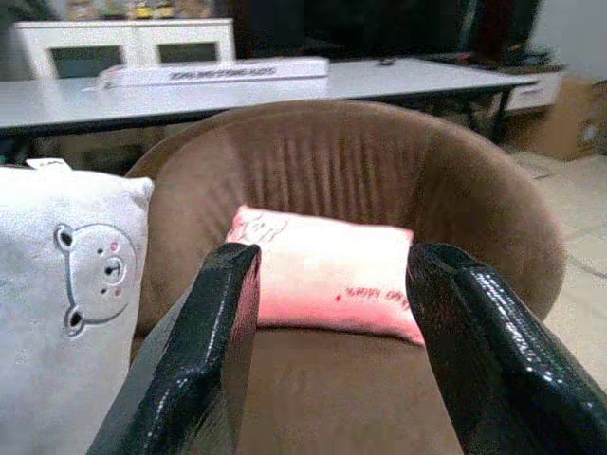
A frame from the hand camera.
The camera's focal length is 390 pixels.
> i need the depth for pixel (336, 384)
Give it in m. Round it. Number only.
0.59
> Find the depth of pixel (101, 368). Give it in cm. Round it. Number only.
28
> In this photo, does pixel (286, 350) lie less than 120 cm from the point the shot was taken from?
yep
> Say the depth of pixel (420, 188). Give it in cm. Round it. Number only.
84
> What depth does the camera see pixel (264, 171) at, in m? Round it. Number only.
0.86
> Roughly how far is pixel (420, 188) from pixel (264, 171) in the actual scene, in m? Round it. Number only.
0.35
